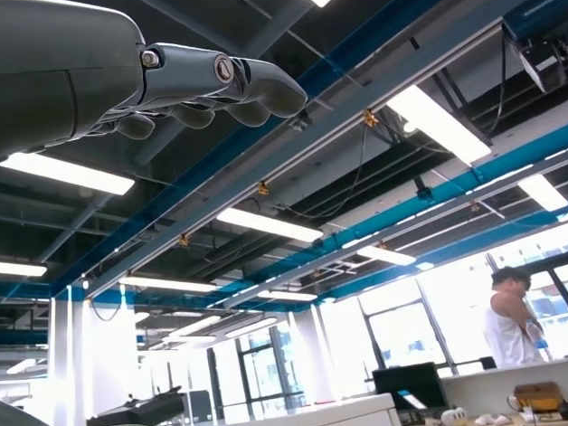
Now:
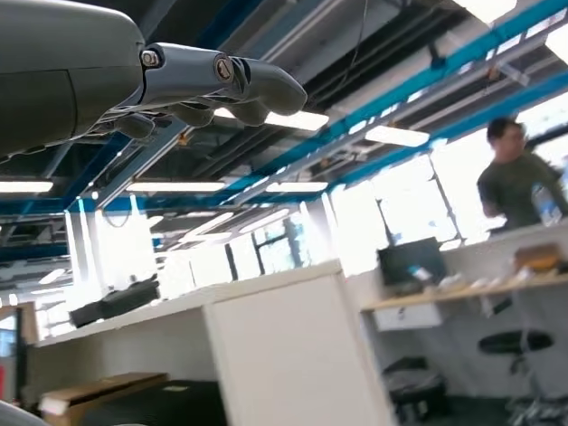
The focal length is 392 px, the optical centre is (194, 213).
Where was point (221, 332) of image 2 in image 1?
out of view
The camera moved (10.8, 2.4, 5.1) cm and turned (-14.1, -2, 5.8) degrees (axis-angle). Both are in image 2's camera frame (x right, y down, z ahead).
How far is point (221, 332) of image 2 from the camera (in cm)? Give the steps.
In image 1: out of view, so can't triangulate
Depth ≈ 36.1 cm
